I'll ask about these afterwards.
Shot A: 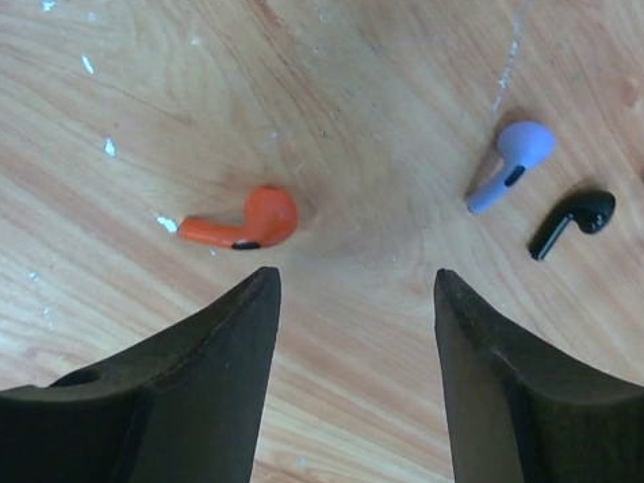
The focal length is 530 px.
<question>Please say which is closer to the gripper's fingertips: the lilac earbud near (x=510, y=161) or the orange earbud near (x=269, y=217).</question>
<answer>The orange earbud</answer>
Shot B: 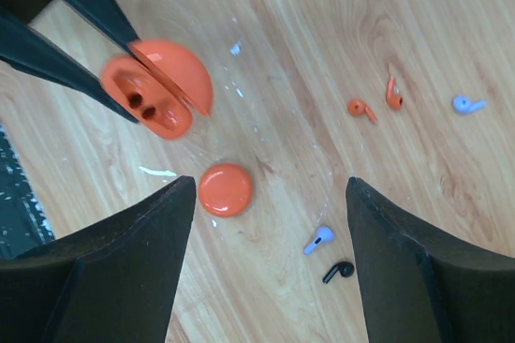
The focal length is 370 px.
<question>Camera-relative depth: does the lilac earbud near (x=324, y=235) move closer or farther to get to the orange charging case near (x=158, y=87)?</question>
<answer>Closer</answer>
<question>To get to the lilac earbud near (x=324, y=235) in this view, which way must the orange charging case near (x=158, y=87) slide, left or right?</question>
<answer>Right</answer>
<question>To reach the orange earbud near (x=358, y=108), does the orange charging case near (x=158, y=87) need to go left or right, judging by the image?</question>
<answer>Right</answer>
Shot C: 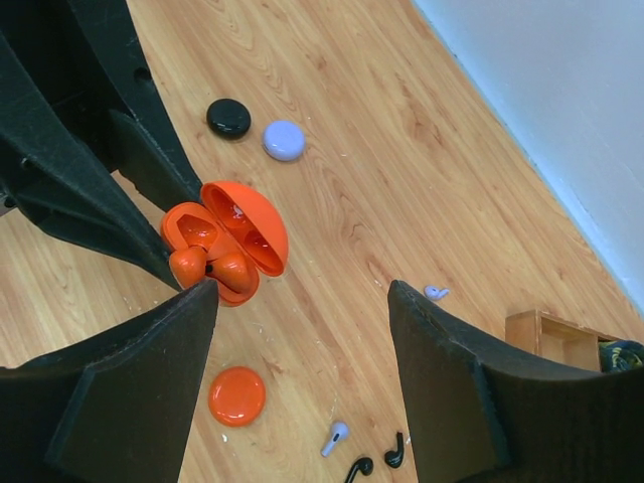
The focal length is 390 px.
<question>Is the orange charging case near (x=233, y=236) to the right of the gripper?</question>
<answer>No</answer>
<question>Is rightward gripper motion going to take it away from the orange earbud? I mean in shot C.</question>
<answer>Yes</answer>
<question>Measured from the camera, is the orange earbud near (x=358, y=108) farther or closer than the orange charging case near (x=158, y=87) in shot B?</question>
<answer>Farther</answer>
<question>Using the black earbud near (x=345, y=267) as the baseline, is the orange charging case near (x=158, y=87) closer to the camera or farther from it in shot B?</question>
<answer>Closer</answer>
